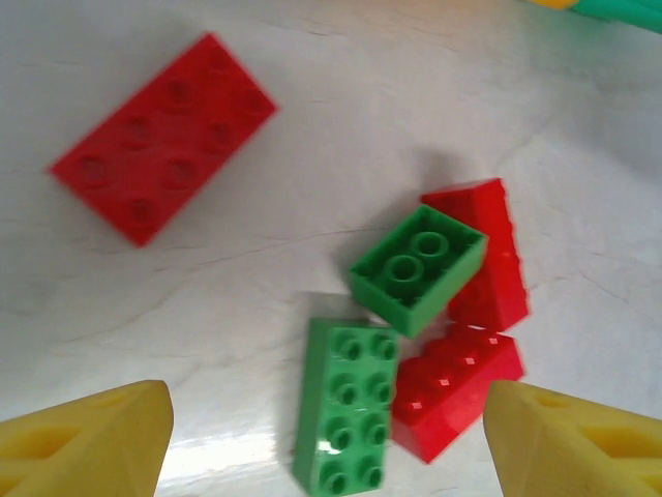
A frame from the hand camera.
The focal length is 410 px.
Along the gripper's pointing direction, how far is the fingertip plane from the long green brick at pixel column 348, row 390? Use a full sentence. To be level with the long green brick at pixel column 348, row 390, the gripper must still advance 0.043 m.
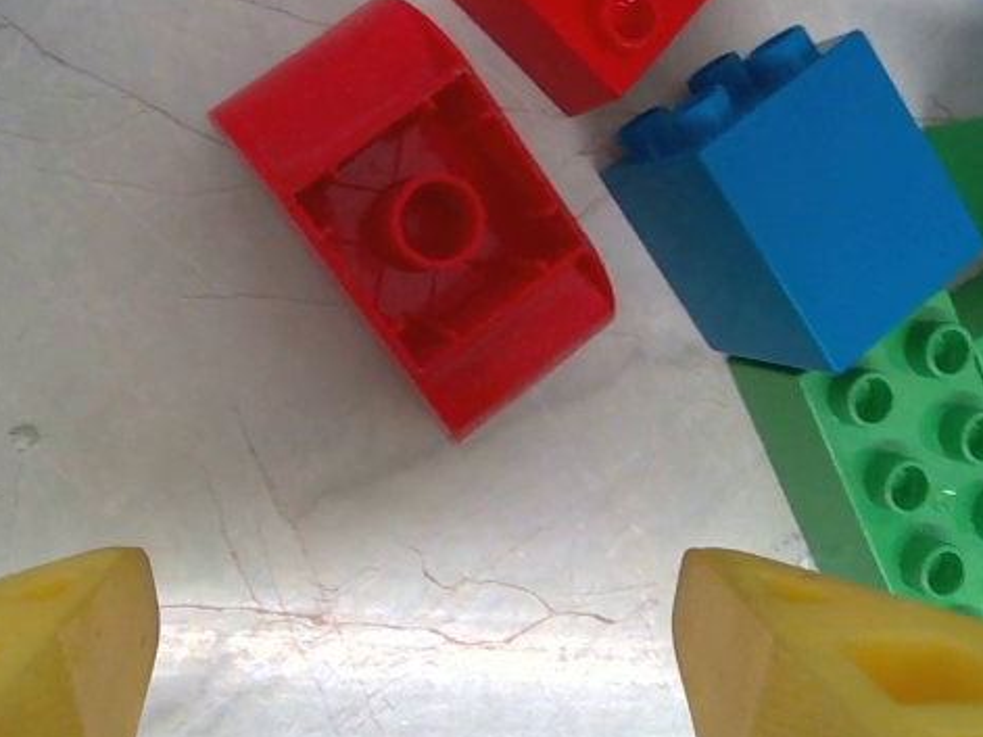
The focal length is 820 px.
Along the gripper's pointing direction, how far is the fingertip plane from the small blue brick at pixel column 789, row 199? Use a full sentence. To be level with the small blue brick at pixel column 789, row 199, the gripper must still advance 0.039 m.
